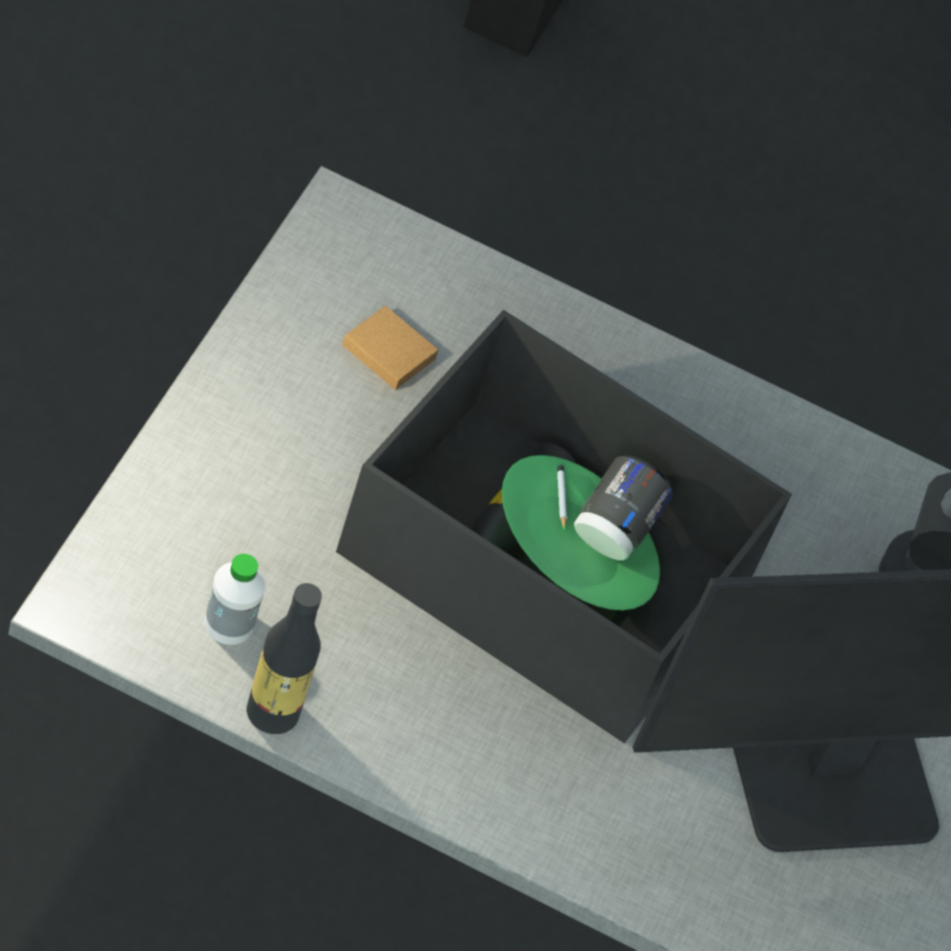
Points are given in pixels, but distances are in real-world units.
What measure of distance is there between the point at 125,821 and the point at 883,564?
44.04 inches

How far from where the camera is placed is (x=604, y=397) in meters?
3.92

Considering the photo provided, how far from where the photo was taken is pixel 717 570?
13.065ft

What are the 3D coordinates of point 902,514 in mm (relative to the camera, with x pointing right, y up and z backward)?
(519, -47, -4096)

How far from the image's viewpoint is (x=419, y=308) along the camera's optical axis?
4.13 meters

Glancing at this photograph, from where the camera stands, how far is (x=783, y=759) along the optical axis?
12.574ft

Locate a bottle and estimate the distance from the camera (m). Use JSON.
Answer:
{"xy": [235, 600], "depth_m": 3.714}

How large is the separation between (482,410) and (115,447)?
0.95 meters

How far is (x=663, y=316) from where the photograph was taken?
5211 mm

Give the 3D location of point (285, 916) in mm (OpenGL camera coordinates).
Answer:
(-250, -581, -4449)

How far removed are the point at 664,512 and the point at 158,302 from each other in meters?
1.28

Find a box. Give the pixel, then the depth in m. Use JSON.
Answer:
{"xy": [390, 347], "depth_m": 4.056}

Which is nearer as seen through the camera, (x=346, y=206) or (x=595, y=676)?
(x=595, y=676)

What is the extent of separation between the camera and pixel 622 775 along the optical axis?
378.6 cm

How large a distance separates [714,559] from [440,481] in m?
0.34

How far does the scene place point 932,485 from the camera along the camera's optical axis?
395.9 centimetres

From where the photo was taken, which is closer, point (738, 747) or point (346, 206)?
point (738, 747)

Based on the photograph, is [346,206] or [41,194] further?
[41,194]

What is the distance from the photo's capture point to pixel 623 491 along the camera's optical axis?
385.7cm
